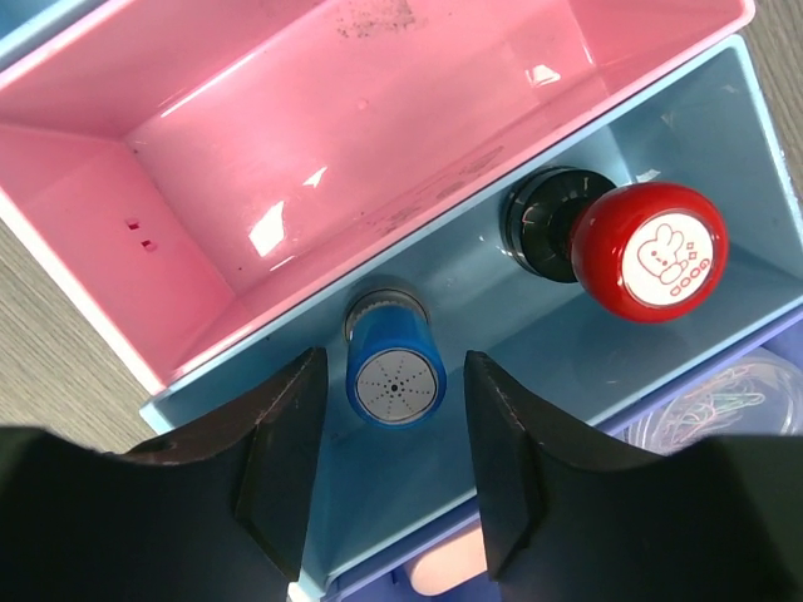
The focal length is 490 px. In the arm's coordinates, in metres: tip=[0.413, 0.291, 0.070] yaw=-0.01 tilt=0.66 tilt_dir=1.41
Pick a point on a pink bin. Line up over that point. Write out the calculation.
Pink bin: pixel (210, 156)
Where the gripper would land: (394, 359)
Error right in the picture ≈ -0.062 m
Error up in the picture ≈ 0.061 m
Picture right, in the arm's axes = (cos(yaw), sin(yaw)) = (cos(-0.01), sin(-0.01)) = (1.000, -0.010)
Picture up, in the arm's axes = (-sin(yaw), cos(yaw)) = (0.010, 1.000)
Move = error right · picture right + error up · picture up = -0.062 · (1.000, -0.010) + 0.061 · (0.010, 1.000) = (-0.061, 0.062) m
Target = tip + move = (0.413, 0.291) + (-0.061, 0.062) = (0.352, 0.353) m
Length of the move = √((-0.061)² + 0.062²) = 0.087 m
Lined up before moving (within 0.02 m)? 0.087 ≥ 0.02, so no
